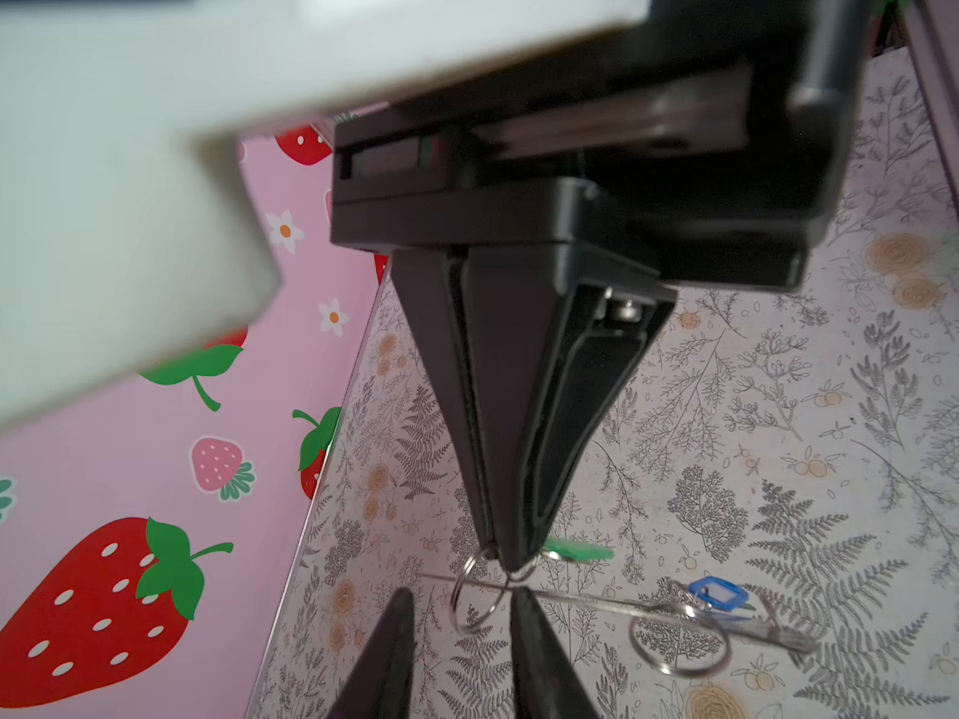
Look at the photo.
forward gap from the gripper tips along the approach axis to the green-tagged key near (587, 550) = 21 centimetres
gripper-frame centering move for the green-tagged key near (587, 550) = right: 12 centimetres, then down: 22 centimetres
